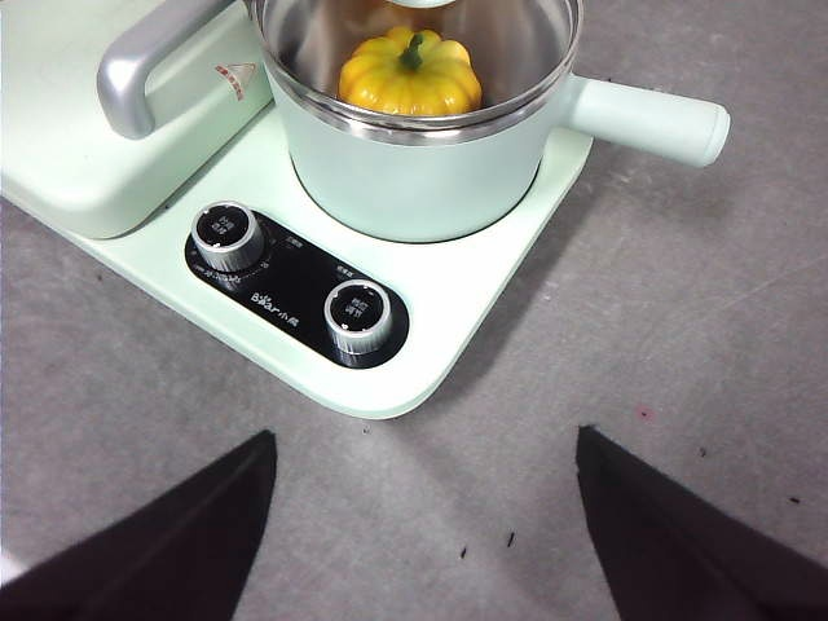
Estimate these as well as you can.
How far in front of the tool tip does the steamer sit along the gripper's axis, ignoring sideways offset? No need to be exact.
18 centimetres
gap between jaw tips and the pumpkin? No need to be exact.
25 centimetres
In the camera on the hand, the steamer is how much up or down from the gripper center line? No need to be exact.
3 centimetres up
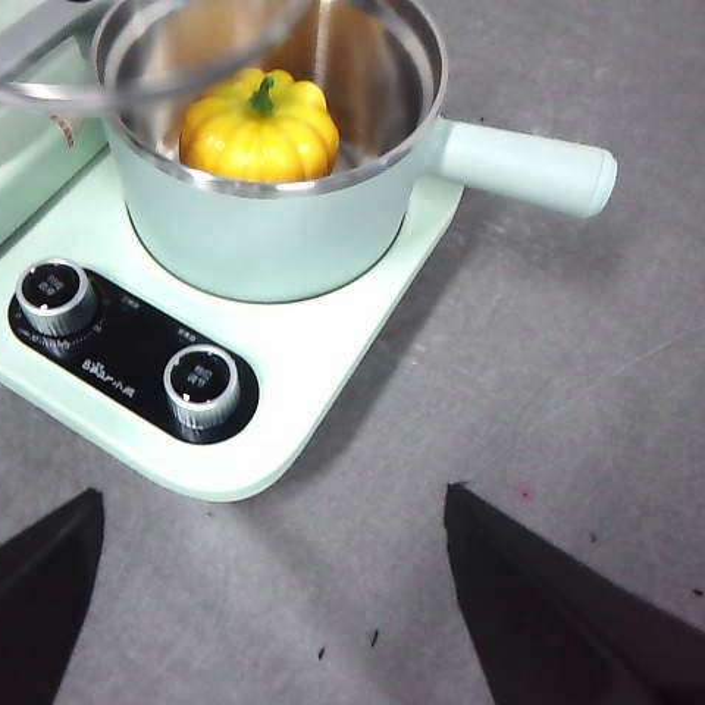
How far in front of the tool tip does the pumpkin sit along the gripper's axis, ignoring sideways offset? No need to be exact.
23 centimetres
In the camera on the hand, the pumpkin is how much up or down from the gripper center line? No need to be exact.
5 centimetres up
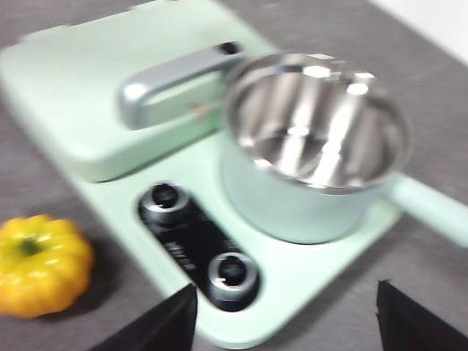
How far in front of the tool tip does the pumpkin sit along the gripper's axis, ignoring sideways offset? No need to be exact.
16 centimetres
